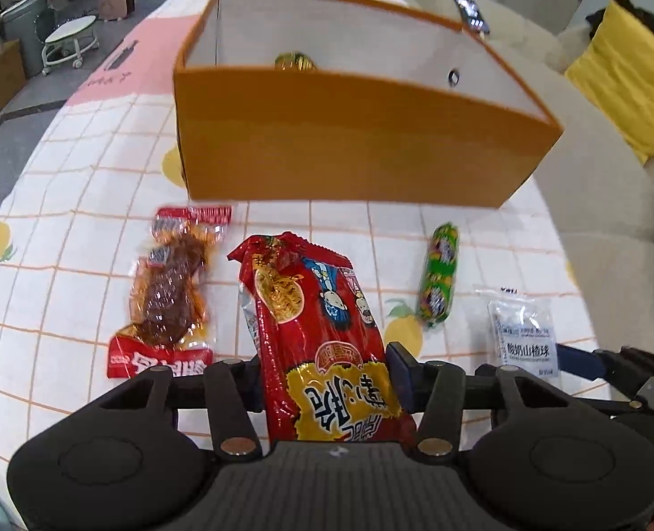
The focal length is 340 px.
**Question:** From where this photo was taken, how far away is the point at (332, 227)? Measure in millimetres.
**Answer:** 255

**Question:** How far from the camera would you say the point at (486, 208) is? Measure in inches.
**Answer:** 12.0

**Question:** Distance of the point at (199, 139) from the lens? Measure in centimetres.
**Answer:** 18.9

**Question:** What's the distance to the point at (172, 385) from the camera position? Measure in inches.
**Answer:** 3.4

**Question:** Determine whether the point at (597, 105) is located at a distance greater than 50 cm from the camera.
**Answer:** Yes.

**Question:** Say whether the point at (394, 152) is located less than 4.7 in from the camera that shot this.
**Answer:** No.

